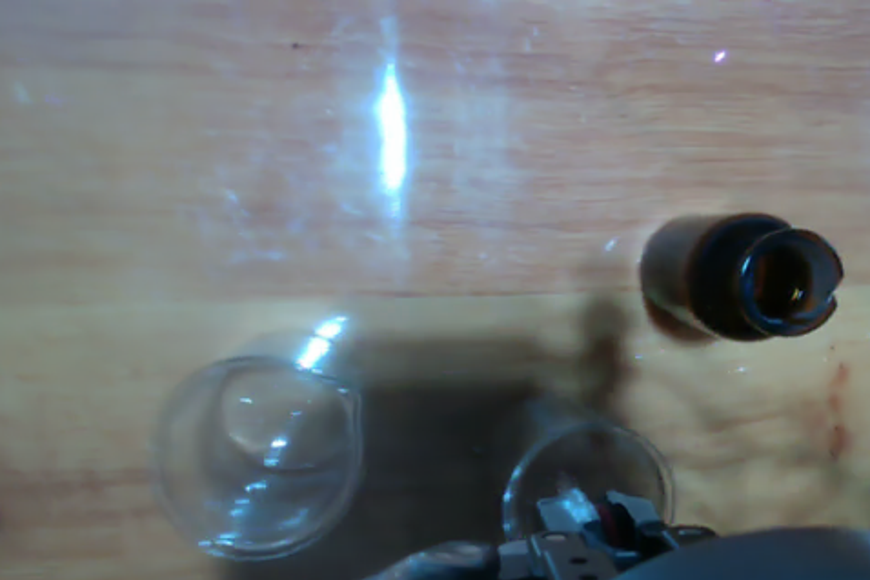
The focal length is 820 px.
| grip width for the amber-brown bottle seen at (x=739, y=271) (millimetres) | 52 |
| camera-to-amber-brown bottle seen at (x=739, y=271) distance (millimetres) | 323 |
